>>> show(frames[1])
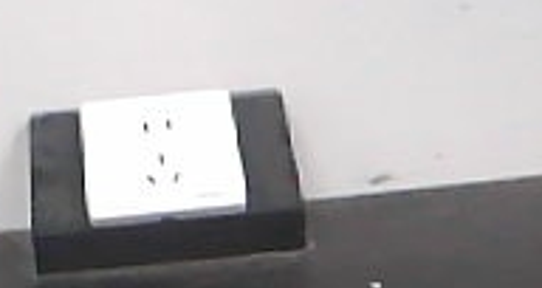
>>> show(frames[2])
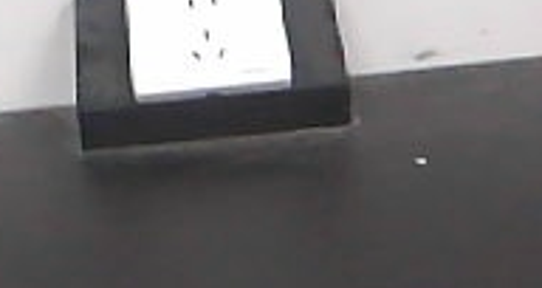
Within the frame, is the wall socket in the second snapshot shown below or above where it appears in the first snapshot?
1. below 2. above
2
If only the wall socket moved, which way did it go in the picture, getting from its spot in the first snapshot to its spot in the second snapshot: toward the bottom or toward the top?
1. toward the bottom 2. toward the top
2
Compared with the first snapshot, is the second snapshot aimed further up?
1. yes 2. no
2
